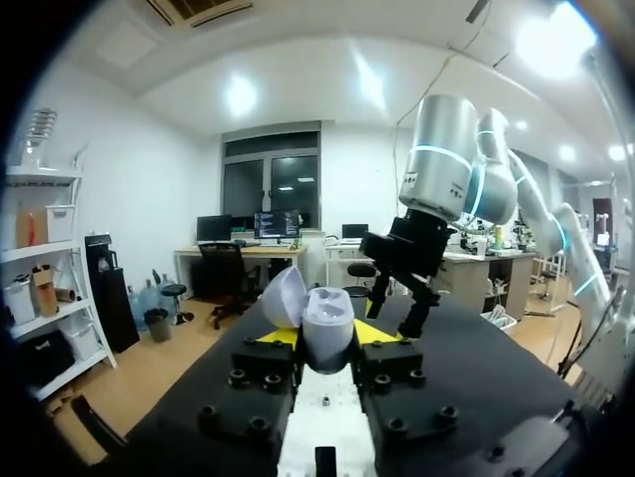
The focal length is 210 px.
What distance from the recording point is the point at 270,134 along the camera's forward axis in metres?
2.860

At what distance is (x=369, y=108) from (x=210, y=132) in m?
2.391

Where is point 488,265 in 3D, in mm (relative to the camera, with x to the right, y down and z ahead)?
(1345, 207, 1241)

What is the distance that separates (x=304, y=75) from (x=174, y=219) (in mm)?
2293

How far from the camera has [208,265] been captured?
1797mm

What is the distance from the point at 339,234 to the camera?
2.821 metres

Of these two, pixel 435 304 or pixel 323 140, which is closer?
pixel 435 304

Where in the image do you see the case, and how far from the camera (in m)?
(324,326), 0.090 m

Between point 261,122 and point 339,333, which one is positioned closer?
point 339,333

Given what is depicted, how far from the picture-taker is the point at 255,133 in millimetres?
2865

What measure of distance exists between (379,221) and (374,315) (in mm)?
2553

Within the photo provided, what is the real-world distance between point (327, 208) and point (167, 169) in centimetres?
225.0

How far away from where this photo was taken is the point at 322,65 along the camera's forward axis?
1473 millimetres

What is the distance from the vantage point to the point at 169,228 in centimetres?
219.5

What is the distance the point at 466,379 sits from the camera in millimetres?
220

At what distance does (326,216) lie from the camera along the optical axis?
2831mm

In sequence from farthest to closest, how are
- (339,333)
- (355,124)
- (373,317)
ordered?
(355,124), (373,317), (339,333)

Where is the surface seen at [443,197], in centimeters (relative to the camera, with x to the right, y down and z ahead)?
(15.2, -5.1, 21.8)
